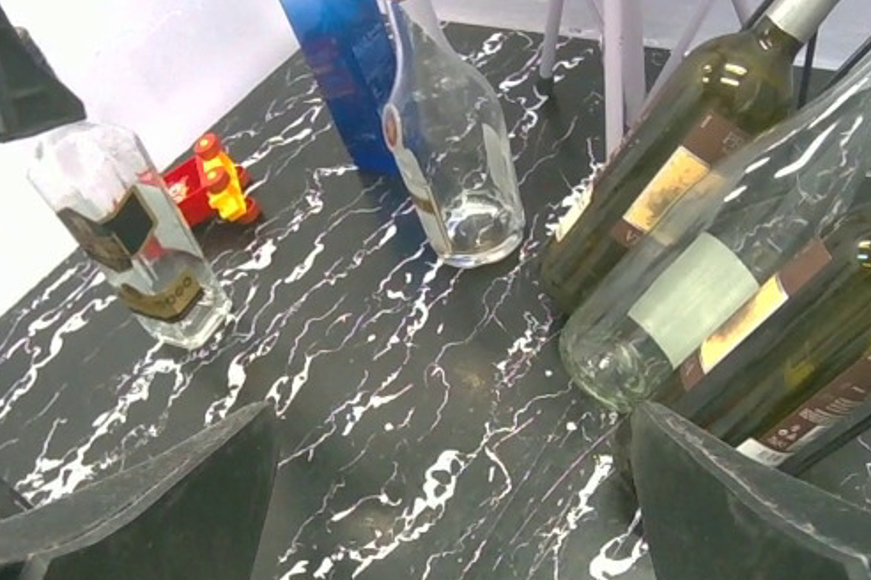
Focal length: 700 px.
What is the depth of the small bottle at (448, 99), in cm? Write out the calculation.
Actual size ≈ 8.1 cm
Edge pixels: (384, 127), (487, 83)
Size in the image = √((487 − 384)² + (127 − 83)²) = 112 px
Distance = focal length × actual size ÷ size in the image = 700 × 8.1 ÷ 112 = 50.6 cm
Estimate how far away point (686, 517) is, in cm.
11.5
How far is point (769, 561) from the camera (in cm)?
8.4
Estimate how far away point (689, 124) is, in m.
0.417
